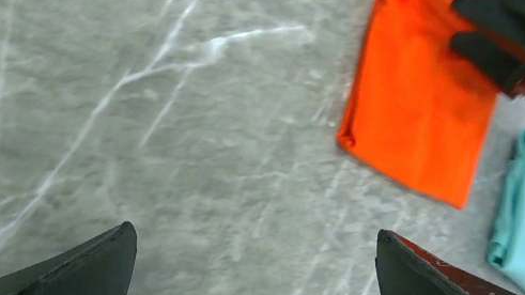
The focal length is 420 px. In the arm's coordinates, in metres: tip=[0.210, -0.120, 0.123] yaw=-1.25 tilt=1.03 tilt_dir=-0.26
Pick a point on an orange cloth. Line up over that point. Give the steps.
Orange cloth: at (418, 114)
Spot straight below the gripper: (122, 205)
Gap right in the image ≈ 0.273 m
Gap up in the image ≈ 0.069 m
Image right, in the arm's axes = (cos(yaw), sin(yaw)) = (cos(-1.25), sin(-1.25)) = (0.315, -0.949)
Image up, in the arm's axes = (-sin(yaw), cos(yaw)) = (0.949, 0.315)
Move = gap right * image right + gap up * image up = 0.273 * (0.315, -0.949) + 0.069 * (0.949, 0.315) = (0.151, -0.237) m
Target = tip + move = (0.210, -0.120) + (0.151, -0.237) = (0.361, -0.357) m
Length of the move = sqrt(0.151^2 + (-0.237)^2) = 0.281 m
Lined up before the move (within 0.02 m)? 0.281 >= 0.02, so no
